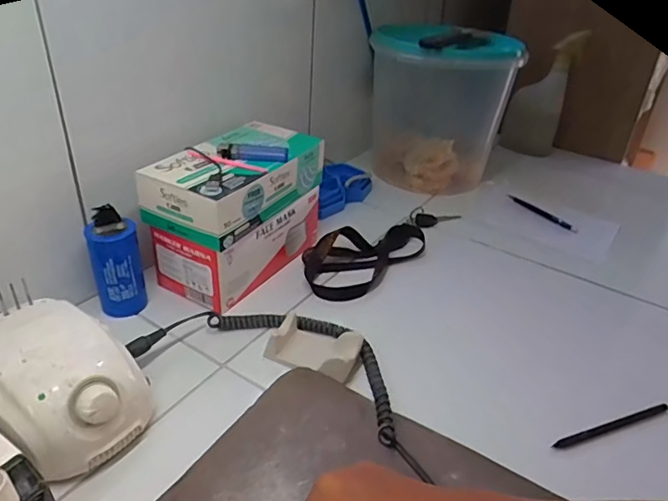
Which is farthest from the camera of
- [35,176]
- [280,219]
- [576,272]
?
[576,272]

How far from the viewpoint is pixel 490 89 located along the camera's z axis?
2.807 feet

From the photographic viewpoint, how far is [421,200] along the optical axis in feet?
2.93

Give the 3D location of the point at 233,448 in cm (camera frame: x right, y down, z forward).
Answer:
(-8.4, 16.6, 42.6)

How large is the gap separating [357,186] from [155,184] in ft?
1.24

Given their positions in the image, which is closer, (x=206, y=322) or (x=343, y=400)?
(x=343, y=400)

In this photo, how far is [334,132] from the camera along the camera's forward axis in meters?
0.99

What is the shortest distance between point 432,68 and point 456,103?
75mm

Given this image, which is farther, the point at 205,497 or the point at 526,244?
the point at 526,244

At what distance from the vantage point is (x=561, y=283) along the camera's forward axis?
70.5 cm

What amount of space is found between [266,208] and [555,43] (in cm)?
83.3

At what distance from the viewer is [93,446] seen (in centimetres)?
39.3

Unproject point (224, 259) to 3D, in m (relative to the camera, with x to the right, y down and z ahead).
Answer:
(-0.117, 0.009, 0.544)

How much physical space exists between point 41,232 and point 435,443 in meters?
0.43

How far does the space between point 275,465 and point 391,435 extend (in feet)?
0.33

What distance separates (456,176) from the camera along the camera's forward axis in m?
0.93

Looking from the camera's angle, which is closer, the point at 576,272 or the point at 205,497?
the point at 205,497

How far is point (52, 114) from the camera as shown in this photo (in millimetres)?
484

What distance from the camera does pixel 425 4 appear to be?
1080 mm

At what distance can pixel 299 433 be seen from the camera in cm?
44.4

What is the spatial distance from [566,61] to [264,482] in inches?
40.01

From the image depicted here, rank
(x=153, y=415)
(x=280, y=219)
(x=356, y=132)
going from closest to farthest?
(x=153, y=415) → (x=280, y=219) → (x=356, y=132)

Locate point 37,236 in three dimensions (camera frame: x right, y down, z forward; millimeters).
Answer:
(-299, -14, 513)
